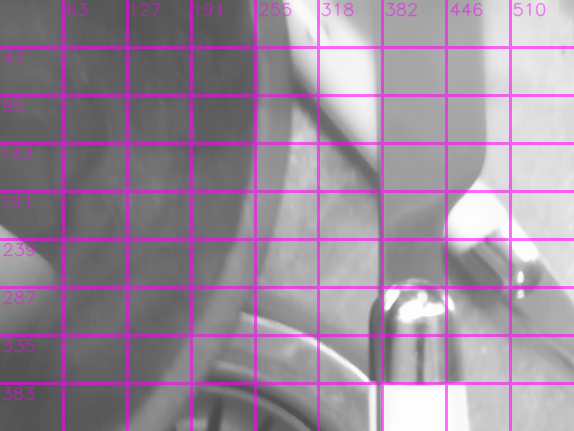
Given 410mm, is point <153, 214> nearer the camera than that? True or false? true
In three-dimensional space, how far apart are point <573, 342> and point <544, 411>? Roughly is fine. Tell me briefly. approx 16mm
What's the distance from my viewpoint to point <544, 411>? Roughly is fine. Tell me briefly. It's roughly 215mm from the lens.
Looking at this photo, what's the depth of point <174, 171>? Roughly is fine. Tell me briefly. Its depth is about 192mm.
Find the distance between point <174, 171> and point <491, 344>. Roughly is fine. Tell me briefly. I'd say 79mm.
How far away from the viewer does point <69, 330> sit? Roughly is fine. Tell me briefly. Somewhere near 191mm.
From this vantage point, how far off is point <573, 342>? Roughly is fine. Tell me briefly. It's 216mm away.
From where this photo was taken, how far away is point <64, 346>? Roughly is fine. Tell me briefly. It's 189mm away.
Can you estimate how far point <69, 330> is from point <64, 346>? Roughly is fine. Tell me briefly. I'd say 4mm.
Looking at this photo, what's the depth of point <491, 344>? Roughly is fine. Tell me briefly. It's 216mm away.
